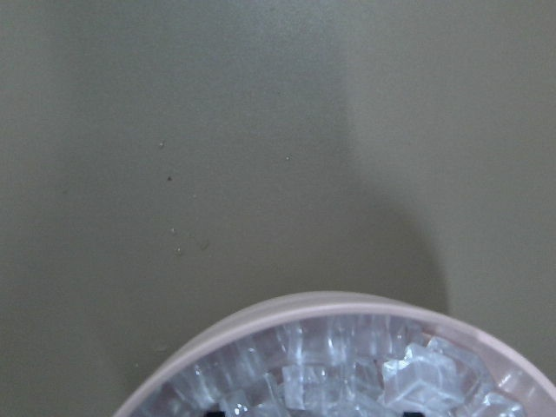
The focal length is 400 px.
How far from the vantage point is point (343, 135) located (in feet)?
0.733

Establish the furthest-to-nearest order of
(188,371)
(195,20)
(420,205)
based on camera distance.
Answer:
(420,205), (195,20), (188,371)

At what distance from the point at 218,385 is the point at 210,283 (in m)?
0.072

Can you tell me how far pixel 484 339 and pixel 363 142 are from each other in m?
0.122

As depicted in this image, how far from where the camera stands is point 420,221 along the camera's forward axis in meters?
0.233

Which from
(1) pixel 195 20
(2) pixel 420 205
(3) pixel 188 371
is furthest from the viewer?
(2) pixel 420 205

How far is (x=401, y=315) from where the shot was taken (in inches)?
5.72

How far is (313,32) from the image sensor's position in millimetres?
216

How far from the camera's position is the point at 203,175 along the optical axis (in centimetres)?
21.9

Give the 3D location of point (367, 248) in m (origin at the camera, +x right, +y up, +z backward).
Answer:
(0.051, -0.024, -0.232)

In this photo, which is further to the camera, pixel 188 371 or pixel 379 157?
pixel 379 157

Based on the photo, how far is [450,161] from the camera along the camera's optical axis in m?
0.231

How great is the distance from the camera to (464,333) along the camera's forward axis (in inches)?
5.54

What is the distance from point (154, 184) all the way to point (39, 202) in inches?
2.39

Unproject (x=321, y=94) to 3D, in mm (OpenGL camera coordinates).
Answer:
(23, 62, -220)

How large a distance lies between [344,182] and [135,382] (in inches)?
6.48

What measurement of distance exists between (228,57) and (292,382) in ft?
0.534

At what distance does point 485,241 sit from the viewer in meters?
0.238

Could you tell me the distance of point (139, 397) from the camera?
131mm

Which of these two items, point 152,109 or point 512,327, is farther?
point 512,327

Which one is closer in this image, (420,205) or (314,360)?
(314,360)

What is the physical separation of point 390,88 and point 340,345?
141 millimetres

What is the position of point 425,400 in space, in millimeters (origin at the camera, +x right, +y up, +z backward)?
(63, -83, -173)
